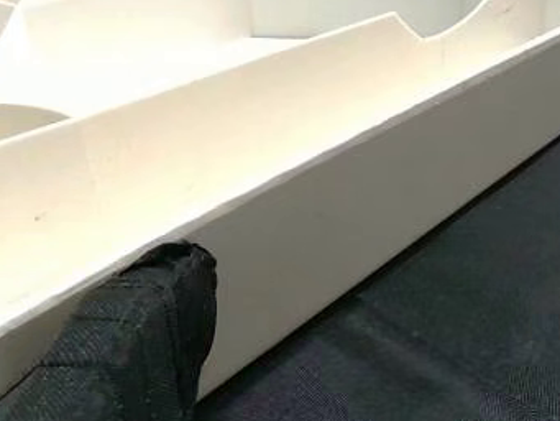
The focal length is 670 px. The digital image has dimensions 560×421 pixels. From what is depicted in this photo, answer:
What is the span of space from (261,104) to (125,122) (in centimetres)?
3.8

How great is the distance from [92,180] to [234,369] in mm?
47

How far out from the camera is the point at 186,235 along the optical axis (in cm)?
10.9

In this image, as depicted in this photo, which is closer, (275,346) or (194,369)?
(194,369)

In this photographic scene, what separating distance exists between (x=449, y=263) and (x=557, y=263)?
0.029m

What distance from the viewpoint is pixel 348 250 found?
139mm

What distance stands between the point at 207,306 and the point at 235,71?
8.1 centimetres

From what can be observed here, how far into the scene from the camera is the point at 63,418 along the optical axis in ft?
0.214

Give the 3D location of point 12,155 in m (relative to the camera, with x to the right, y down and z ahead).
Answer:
(-0.048, -0.010, 0.128)

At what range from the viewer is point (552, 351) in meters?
0.138

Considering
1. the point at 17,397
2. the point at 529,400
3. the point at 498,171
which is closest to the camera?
the point at 17,397

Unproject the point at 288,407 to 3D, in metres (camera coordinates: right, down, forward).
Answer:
(0.002, 0.039, 0.133)

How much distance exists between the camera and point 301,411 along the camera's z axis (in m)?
0.131

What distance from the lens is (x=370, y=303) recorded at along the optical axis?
15.2cm

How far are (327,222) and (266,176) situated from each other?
0.019 meters

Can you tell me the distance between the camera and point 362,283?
6.09 inches

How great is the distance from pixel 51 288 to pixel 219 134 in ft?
0.250

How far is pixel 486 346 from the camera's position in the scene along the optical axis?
0.466 ft

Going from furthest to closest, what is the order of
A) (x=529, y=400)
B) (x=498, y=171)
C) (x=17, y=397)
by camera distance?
(x=498, y=171), (x=529, y=400), (x=17, y=397)

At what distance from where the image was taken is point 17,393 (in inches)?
2.72

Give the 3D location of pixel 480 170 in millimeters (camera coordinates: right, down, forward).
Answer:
(52, -10, 168)

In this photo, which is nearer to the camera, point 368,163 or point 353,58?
point 368,163
